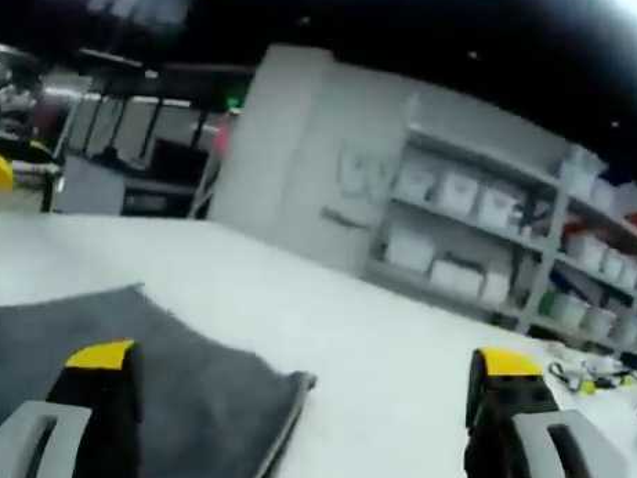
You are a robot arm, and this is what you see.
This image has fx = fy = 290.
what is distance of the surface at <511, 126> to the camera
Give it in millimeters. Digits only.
2403
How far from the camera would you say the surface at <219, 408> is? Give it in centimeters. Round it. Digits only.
28
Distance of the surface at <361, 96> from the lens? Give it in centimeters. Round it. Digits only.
275
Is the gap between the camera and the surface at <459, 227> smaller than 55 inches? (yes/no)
No.
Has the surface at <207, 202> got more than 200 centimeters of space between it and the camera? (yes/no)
Yes.
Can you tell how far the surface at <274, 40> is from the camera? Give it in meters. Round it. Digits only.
2.71
